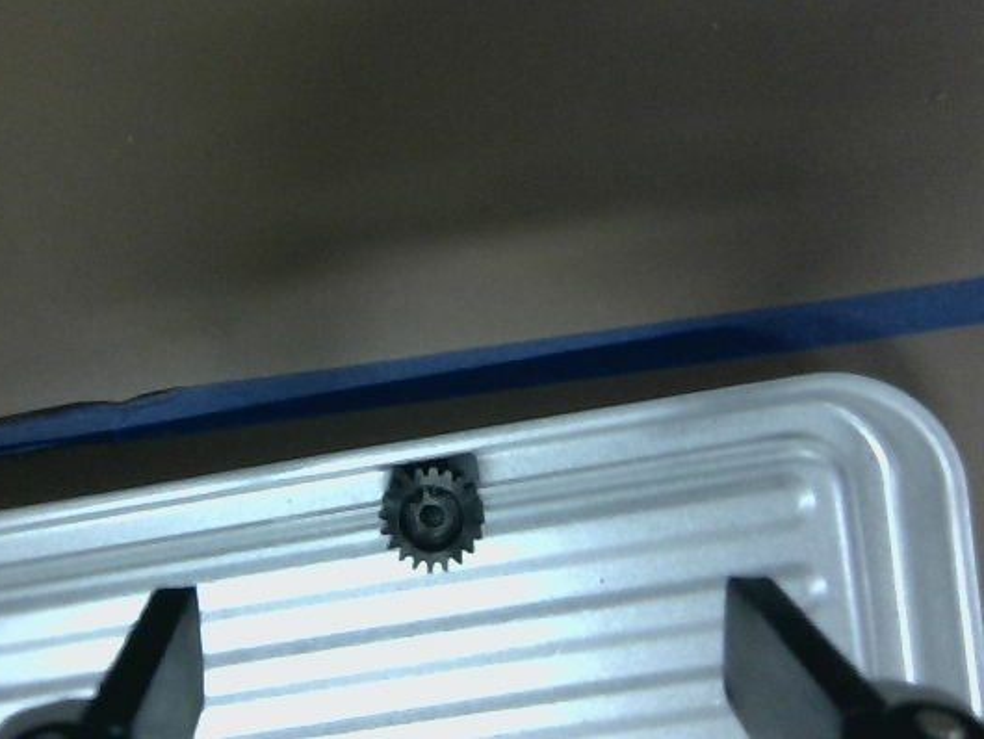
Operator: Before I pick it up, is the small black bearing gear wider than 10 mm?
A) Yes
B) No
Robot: A) Yes
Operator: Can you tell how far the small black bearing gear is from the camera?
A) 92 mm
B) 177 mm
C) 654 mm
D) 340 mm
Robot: B) 177 mm
